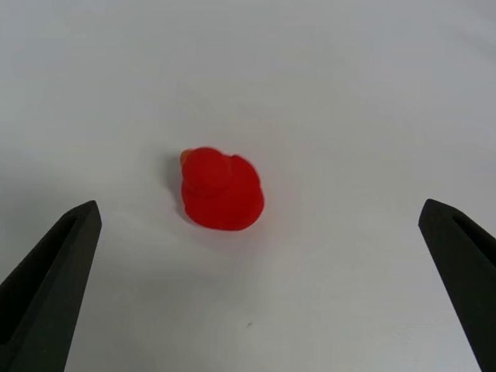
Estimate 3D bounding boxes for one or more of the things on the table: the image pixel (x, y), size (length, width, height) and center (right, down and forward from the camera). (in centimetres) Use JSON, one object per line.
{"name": "red rubber duck", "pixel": [221, 191], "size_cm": [4.3, 3.8, 4.4], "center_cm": [-1.4, 0.6, 23.1]}

